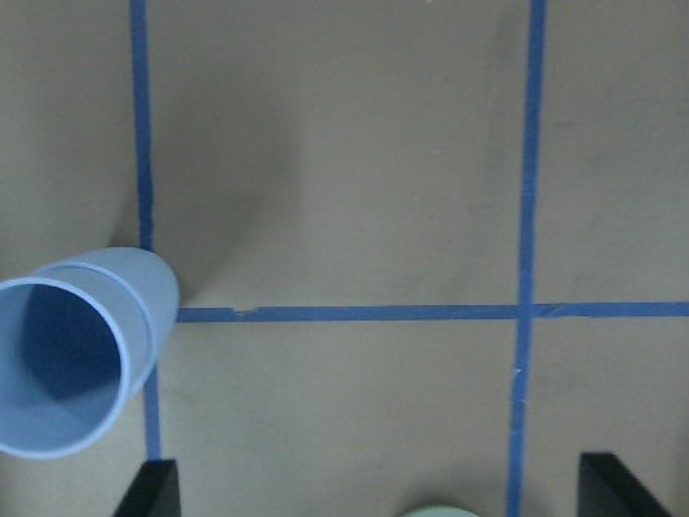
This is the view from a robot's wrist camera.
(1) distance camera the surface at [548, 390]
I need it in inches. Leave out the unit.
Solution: 17.6
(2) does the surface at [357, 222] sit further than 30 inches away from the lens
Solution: no
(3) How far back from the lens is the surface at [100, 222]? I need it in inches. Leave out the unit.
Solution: 16.4
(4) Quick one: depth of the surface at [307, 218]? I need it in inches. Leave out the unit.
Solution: 16.5
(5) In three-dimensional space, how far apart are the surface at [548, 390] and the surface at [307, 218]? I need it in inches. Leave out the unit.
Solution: 7.8
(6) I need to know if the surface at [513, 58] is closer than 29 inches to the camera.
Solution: yes
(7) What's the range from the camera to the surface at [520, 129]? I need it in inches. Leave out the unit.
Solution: 16.2
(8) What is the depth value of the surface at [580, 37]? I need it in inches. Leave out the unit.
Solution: 15.7
